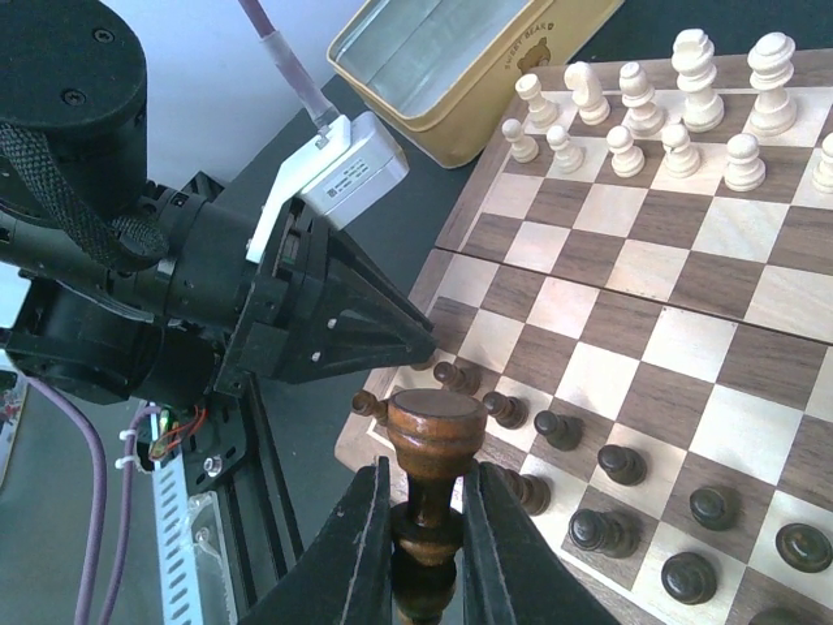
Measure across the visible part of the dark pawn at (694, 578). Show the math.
True size: about 1.9 cm
Edge pixels: (661, 578), (716, 578)
Size in the image = 716 - 661 = 55 px
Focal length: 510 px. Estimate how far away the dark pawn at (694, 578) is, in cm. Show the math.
Distance = focal length * true size / size in the image = 510 * 1.9 / 55 = 17.6 cm
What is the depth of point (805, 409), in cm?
18.8
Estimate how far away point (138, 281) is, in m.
0.216
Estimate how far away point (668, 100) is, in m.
0.272
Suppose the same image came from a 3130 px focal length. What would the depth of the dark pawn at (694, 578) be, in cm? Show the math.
Distance = focal length * true size / size in the image = 3130 * 1.9 / 55 = 108.1 cm
